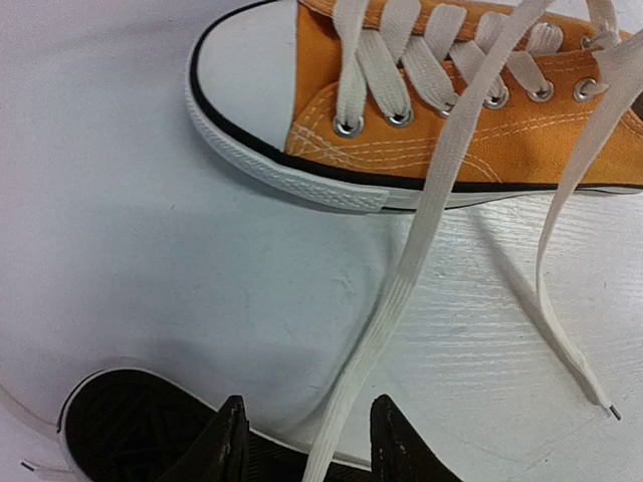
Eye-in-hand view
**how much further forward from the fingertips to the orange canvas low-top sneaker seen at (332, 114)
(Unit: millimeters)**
49

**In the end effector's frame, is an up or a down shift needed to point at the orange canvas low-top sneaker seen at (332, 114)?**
up

